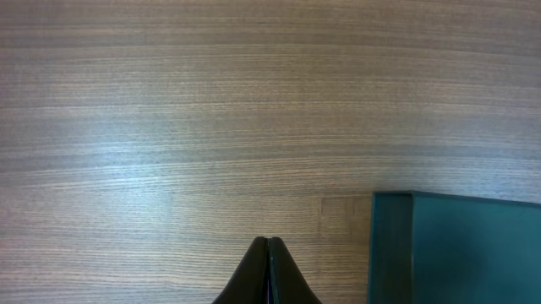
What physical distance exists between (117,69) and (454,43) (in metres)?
0.414

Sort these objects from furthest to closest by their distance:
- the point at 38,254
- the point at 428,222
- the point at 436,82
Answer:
1. the point at 436,82
2. the point at 38,254
3. the point at 428,222

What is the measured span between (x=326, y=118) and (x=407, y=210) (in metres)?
0.135

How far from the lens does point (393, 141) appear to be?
1.054 ft

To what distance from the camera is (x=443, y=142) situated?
324mm

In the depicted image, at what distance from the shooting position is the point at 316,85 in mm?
327

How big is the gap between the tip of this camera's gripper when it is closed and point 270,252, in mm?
13

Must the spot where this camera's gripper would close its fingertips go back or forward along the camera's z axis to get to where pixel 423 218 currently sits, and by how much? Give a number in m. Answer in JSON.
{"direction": "forward", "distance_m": 0.133}

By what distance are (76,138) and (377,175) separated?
34.4 cm

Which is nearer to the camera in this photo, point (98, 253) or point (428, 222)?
point (428, 222)

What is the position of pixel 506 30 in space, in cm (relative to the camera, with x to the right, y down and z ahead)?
(30.3, -15.7, 34.9)

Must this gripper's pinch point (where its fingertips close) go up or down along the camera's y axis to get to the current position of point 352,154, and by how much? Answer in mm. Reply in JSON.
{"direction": "up", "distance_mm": 32}

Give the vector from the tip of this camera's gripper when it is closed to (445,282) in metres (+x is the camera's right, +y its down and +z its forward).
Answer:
(0.144, 0.072, 0.126)

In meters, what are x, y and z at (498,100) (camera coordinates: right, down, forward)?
(0.281, -0.065, 0.335)

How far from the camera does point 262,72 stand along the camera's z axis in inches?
12.85

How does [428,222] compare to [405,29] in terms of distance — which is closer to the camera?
[428,222]

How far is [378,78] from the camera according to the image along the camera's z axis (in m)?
0.332

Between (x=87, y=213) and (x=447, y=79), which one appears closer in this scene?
(x=87, y=213)

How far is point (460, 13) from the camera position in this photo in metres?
0.349

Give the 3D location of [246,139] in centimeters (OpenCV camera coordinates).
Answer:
(-2.8, -1.5, 31.4)

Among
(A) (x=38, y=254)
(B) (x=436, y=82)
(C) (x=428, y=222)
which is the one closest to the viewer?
(C) (x=428, y=222)

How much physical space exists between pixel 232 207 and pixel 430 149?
9.50 inches

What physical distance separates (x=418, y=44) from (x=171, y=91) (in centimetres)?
30.8

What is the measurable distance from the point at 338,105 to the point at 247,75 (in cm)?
11.4

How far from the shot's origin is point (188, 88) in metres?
0.320

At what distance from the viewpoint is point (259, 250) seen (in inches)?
3.18

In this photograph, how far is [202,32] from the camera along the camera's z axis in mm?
330
